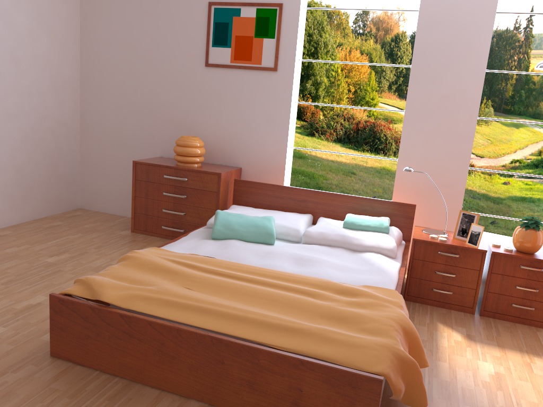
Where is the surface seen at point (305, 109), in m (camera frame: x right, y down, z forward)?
(0.42, -1.16, 5.79)

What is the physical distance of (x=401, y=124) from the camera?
5.56 m

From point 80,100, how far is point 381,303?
359cm

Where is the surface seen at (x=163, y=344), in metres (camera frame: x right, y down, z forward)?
(-0.43, 0.56, 1.88)

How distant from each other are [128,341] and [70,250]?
5.85ft

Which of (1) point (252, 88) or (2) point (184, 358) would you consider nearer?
(2) point (184, 358)

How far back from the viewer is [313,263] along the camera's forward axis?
2.68 meters

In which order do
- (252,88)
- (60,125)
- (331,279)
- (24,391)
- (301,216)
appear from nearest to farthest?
(24,391) < (331,279) < (301,216) < (252,88) < (60,125)

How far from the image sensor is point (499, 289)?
2.88 meters

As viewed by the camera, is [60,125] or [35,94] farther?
[60,125]

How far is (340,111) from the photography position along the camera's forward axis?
225 inches

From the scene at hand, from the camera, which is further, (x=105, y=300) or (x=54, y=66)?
(x=54, y=66)

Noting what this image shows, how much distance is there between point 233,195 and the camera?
12.6 feet

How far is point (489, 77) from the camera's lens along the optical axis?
511cm

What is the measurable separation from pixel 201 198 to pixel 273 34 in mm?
1439

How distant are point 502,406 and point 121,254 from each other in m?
2.61

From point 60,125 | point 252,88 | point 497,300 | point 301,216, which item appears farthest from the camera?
point 60,125

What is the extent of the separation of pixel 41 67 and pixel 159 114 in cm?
104

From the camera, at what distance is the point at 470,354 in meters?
2.44

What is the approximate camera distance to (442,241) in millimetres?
2954

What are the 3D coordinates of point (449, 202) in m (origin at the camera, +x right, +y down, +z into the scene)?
(1.34, -0.01, 3.54)

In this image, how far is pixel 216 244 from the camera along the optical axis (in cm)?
287

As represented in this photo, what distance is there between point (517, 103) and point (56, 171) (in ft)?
15.5
